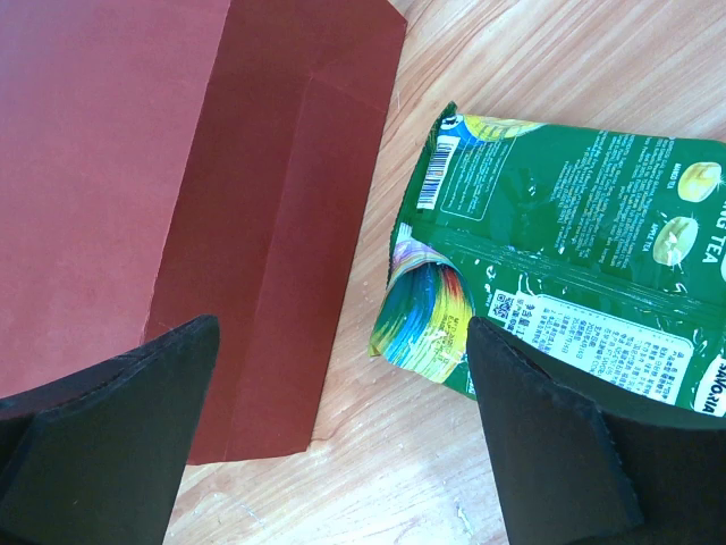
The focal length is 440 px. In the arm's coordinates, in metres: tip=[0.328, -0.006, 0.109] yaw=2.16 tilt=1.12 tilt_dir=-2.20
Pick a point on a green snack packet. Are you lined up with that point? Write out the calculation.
Green snack packet: pixel (579, 237)
Going straight down, the gripper lands at: (427, 329)
Offset right in the picture ≈ 0.064 m
Offset up in the picture ≈ 0.034 m
Picture right, in the arm's axes = (cos(yaw), sin(yaw)) = (cos(2.16), sin(2.16)) = (-0.556, 0.831)
Picture up, in the arm's axes = (-sin(yaw), cos(yaw)) = (-0.831, -0.556)
Move = offset right × picture right + offset up × picture up = 0.064 × (-0.556, 0.831) + 0.034 × (-0.831, -0.556) = (-0.064, 0.034) m
Goal = tip + move = (0.328, -0.006) + (-0.064, 0.034) = (0.264, 0.028) m
Distance to move = √((-0.064)² + 0.034²) = 0.072 m
Lined up (within 0.02 m)? 0.072 ≥ 0.02, so no
